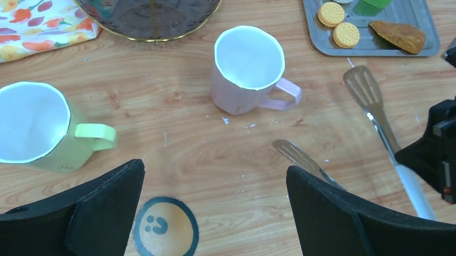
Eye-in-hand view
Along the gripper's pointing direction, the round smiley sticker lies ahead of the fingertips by 1.0 inches.
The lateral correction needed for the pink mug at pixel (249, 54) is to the right.
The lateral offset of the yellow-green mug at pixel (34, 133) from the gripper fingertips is 8.8 inches left.
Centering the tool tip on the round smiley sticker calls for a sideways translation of 2.5 inches left.
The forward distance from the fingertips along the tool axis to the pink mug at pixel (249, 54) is 8.6 inches.
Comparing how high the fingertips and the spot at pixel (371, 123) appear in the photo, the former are lower.
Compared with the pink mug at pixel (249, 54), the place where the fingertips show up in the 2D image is lower.
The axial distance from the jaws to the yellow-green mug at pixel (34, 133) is 4.4 inches.
